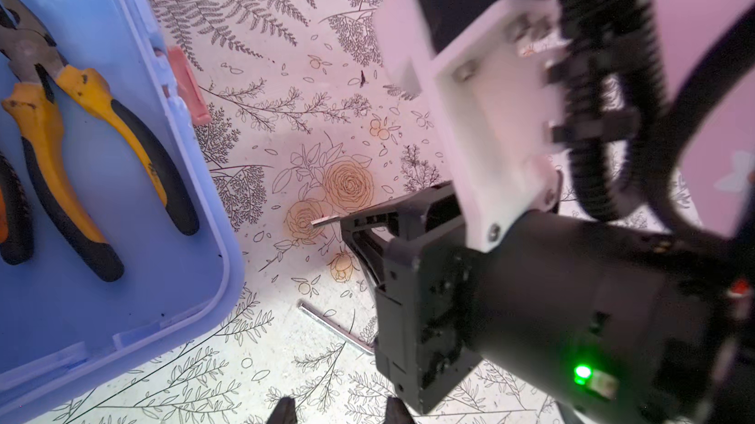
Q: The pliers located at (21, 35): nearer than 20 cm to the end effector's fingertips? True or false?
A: false
